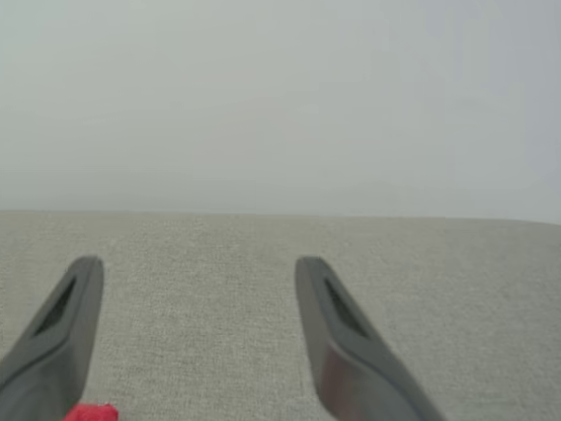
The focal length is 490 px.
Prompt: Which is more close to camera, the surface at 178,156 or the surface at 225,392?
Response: surface at 225,392

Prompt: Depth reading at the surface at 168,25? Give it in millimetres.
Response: 575

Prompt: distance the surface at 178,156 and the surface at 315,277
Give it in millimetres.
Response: 573

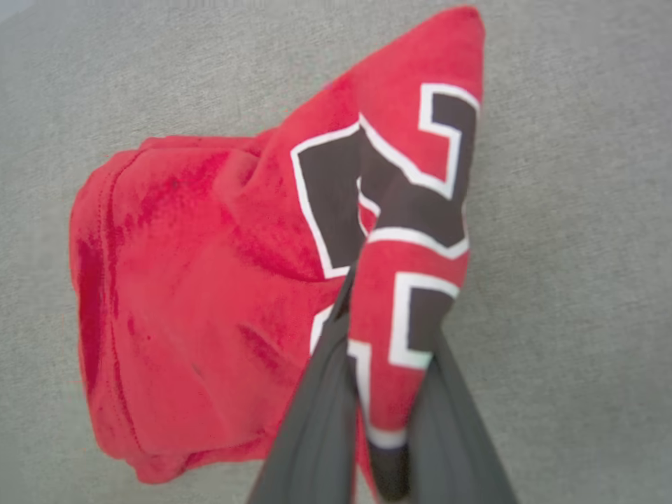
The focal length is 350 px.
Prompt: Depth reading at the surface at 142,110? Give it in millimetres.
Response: 247

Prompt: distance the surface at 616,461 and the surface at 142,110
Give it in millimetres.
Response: 338

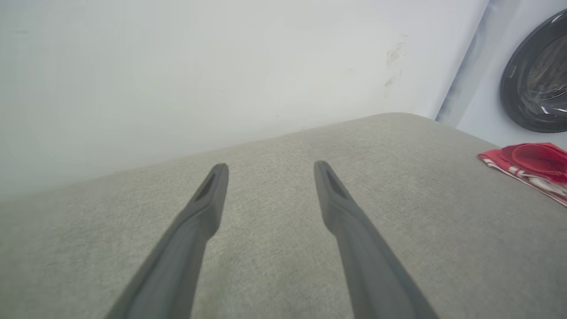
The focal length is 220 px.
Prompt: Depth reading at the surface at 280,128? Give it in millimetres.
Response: 586

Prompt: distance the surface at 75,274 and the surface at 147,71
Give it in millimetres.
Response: 328

